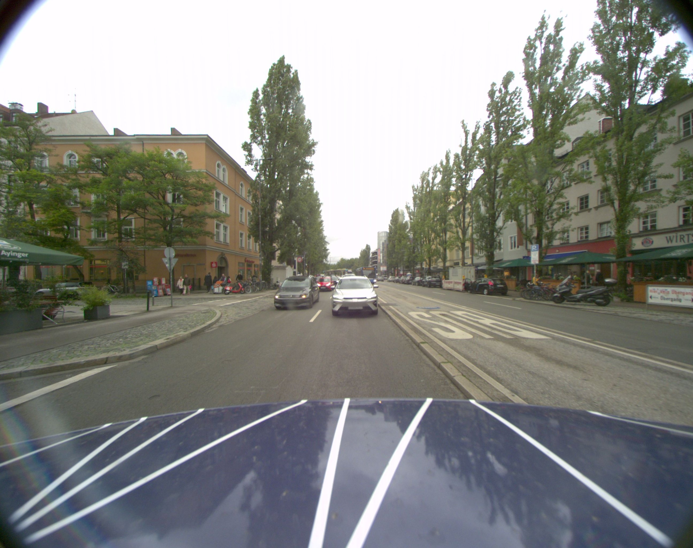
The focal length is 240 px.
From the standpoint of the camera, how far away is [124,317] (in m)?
10.1

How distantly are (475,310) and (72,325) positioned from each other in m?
15.8

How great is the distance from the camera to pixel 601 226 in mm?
21912

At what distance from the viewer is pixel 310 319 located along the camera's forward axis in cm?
941

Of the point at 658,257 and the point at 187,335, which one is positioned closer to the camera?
the point at 187,335

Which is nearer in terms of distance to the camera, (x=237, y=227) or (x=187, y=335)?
(x=187, y=335)

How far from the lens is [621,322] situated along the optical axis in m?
8.83

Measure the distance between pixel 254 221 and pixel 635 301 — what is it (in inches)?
1188

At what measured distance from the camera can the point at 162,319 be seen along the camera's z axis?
935 cm

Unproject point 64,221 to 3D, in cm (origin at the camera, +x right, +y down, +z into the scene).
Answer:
(-2424, -470, 2082)

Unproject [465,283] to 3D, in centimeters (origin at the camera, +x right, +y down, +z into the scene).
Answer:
(1159, 67, 2390)

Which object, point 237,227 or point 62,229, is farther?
point 237,227

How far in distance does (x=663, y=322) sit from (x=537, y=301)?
228 inches

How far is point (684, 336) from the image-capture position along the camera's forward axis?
6.70 metres

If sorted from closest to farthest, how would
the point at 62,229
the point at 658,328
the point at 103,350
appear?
the point at 103,350, the point at 658,328, the point at 62,229

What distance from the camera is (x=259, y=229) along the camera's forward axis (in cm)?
2757

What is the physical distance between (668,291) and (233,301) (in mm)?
21116

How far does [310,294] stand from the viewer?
11847mm

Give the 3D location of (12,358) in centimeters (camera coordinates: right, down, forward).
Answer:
(-699, 171, 506)

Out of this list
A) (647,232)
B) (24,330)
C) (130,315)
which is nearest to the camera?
(24,330)

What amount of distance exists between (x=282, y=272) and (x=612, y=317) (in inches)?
1255

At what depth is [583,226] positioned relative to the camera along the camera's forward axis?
2338 centimetres

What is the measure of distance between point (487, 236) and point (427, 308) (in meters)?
21.4
